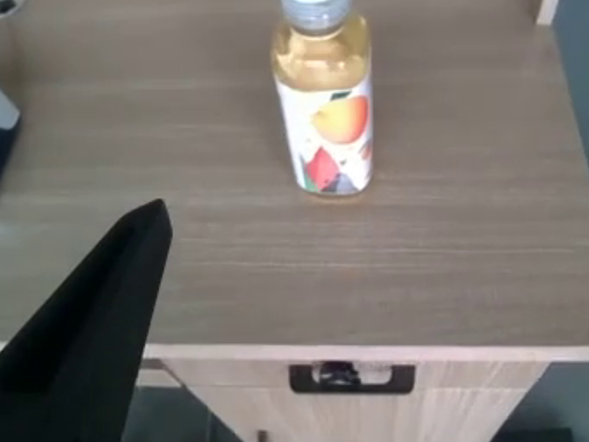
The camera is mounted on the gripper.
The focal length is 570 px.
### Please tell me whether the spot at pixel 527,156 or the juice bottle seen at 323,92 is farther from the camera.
the spot at pixel 527,156

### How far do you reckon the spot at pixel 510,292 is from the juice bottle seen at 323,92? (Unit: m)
about 0.200 meters

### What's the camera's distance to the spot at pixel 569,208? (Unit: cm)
about 43.1 centimeters

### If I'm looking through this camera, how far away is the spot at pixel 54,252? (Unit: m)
about 0.468 meters

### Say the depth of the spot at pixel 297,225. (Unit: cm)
about 45.6 centimeters

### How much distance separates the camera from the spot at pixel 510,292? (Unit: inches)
about 15.9 inches

